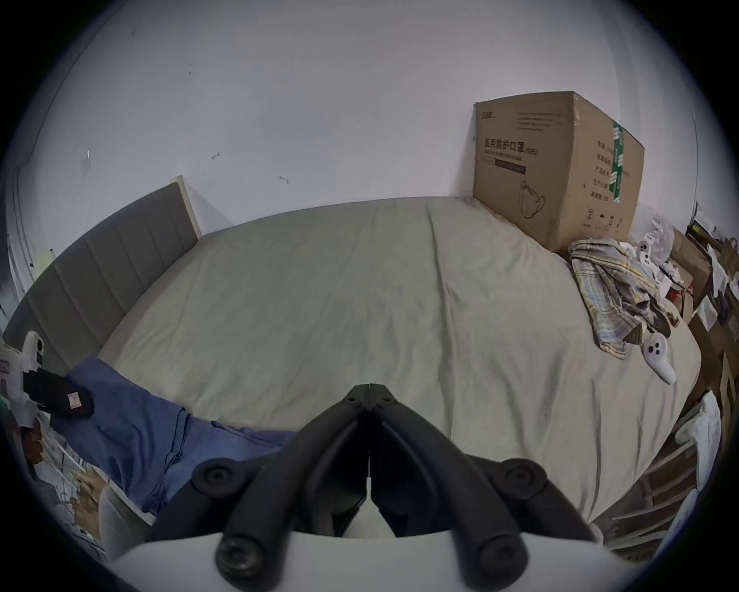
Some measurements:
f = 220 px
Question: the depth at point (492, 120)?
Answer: 62 centimeters.

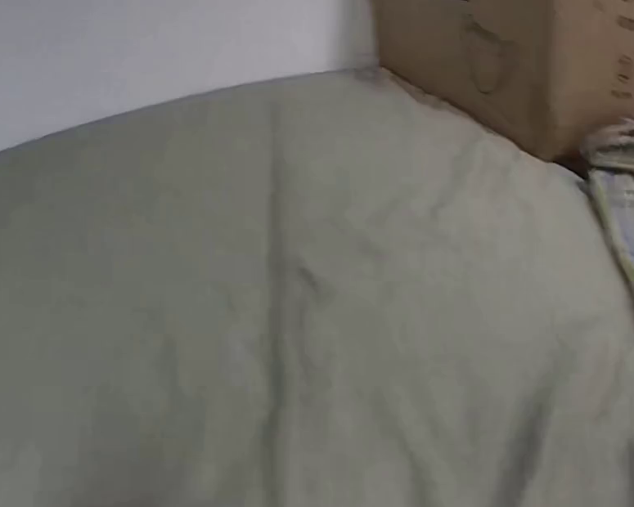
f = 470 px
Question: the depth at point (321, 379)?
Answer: 32 centimeters.

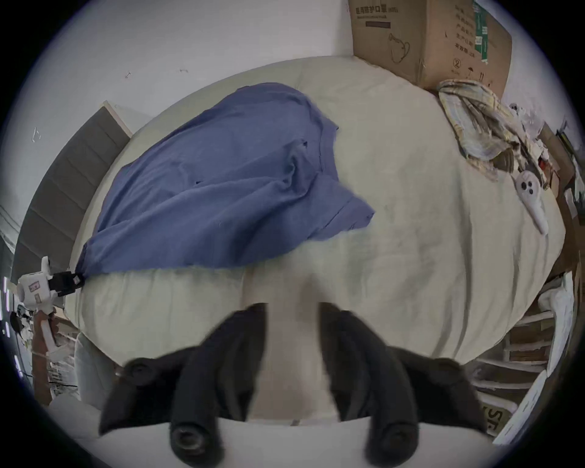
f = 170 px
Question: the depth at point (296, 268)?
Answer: 15 centimeters.

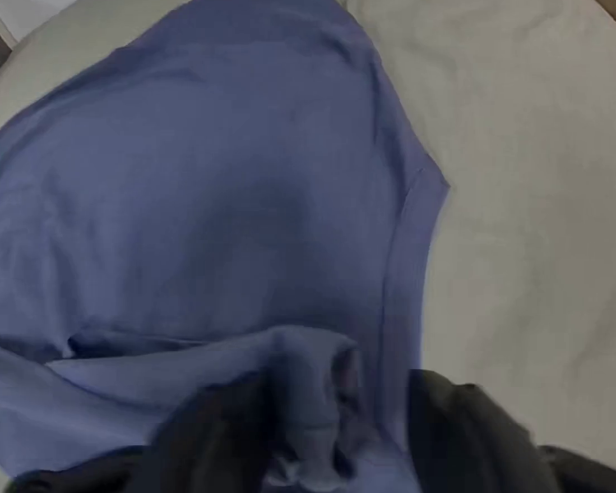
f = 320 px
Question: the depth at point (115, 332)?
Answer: 20 centimeters.

